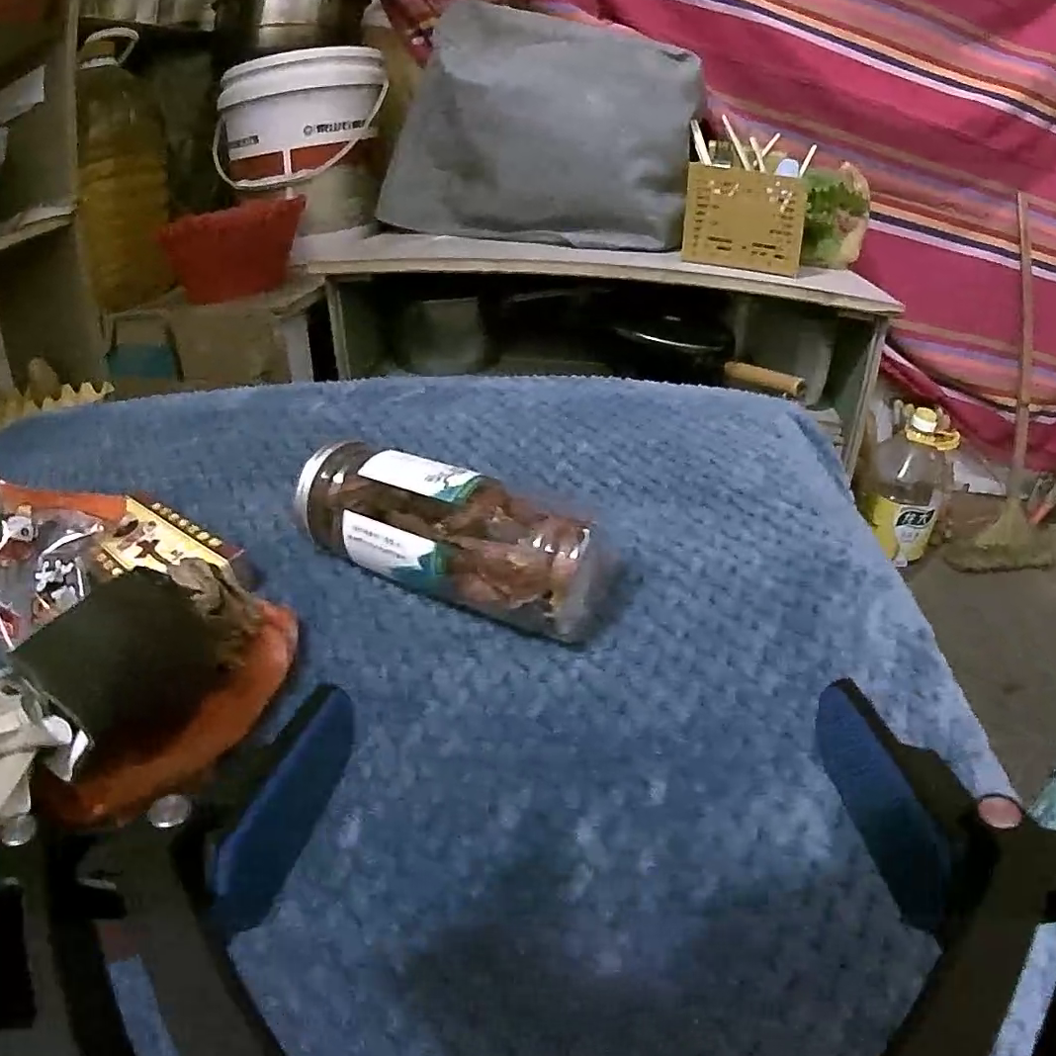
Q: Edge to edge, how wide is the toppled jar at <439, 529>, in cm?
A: 5 centimeters.
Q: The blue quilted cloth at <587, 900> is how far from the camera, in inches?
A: 6 inches.
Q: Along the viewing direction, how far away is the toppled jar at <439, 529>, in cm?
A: 24 centimeters.
